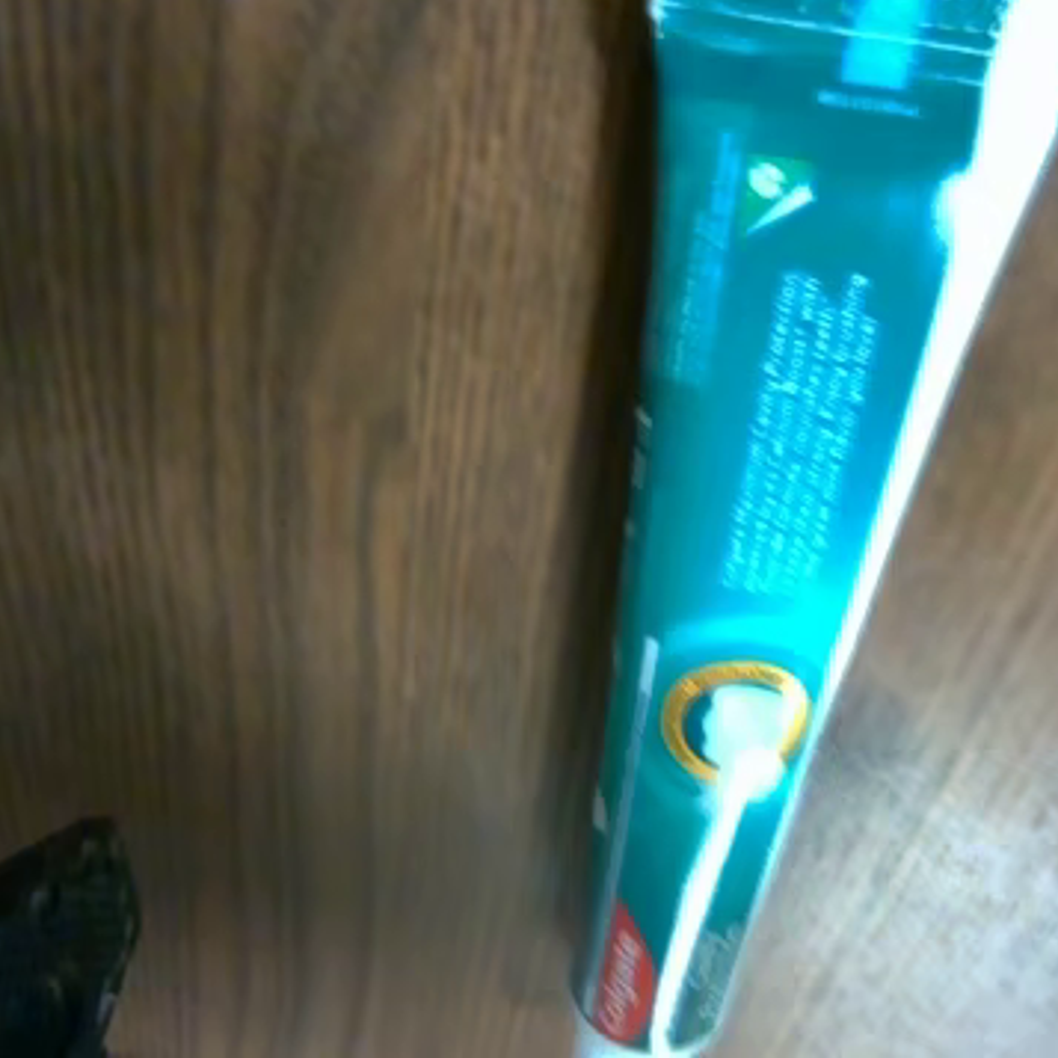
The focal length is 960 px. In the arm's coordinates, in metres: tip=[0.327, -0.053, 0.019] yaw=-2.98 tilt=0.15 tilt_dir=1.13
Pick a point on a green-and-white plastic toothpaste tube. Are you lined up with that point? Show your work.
Green-and-white plastic toothpaste tube: at (857, 105)
Going straight down, the gripper lands at: (605, 773)
Offset right in the image ≈ 0.019 m
Offset up in the image ≈ 0.068 m
Image right, in the arm's axes = (cos(yaw), sin(yaw)) = (cos(-2.98), sin(-2.98)) = (-0.987, -0.161)
Image up, in the arm's axes = (-sin(yaw), cos(yaw)) = (0.161, -0.987)
Move = offset right · image right + offset up · image up = 0.019 · (-0.987, -0.161) + 0.068 · (0.161, -0.987) = (-0.008, -0.070) m
New position = tip + move = (0.327, -0.053) + (-0.008, -0.070) = (0.319, -0.123) m
Length of the move = √((-0.008)² + (-0.070)²) = 0.070 m
Lined up (within 0.02 m)? 0.070 ≥ 0.02, so no
